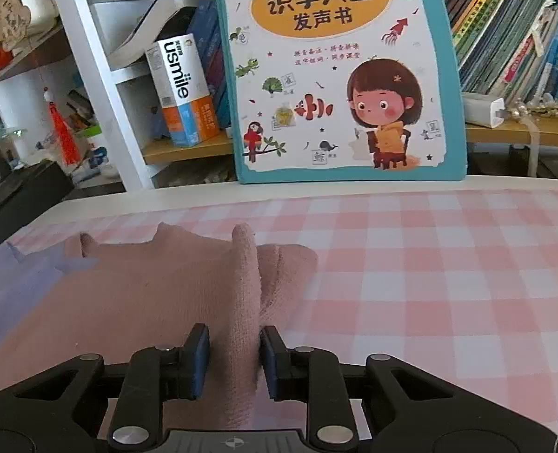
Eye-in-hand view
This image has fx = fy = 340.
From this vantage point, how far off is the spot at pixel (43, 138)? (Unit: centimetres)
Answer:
67.5 centimetres
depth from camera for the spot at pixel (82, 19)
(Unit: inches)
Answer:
13.2 inches
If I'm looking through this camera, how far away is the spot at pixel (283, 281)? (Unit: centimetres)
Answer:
19.9 centimetres
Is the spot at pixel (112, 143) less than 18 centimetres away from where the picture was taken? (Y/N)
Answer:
N
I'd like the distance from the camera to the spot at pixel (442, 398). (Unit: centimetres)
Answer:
6.3 centimetres
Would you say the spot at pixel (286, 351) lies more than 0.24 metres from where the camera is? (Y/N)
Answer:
N
